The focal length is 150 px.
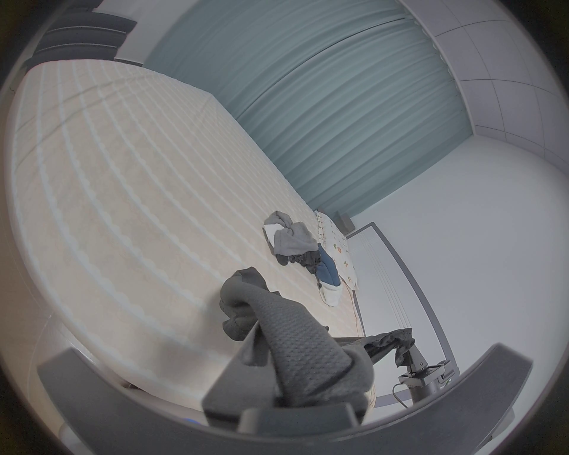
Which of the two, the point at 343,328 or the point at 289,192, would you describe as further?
the point at 289,192

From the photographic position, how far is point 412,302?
2.284 feet

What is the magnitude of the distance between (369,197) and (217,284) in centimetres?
187.3

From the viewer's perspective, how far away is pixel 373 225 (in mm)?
1451

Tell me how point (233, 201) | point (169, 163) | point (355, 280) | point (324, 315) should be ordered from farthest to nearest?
point (355, 280), point (324, 315), point (233, 201), point (169, 163)

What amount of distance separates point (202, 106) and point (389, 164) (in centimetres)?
182.2

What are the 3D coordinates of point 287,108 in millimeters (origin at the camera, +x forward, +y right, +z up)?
(1249, 35, 1139)

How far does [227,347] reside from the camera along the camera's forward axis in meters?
0.235

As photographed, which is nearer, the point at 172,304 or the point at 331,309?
the point at 172,304

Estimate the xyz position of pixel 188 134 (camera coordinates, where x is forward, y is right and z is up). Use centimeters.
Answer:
(47.4, -36.3, 35.3)

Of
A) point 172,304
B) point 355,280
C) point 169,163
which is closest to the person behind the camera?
point 172,304

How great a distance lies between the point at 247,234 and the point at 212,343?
321mm

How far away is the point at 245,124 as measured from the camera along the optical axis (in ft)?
4.416

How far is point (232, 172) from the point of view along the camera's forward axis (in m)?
0.606

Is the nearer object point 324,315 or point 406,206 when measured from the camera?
point 324,315

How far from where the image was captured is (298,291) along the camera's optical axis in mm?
537

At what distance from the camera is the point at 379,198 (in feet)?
5.476

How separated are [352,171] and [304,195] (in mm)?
590

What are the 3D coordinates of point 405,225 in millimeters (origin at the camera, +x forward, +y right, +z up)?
(1155, 1090, 15)

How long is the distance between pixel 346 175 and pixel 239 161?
1266 millimetres

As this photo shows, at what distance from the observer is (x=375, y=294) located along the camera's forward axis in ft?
3.002

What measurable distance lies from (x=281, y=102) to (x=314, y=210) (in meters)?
1.232

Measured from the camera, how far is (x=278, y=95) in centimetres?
118.6
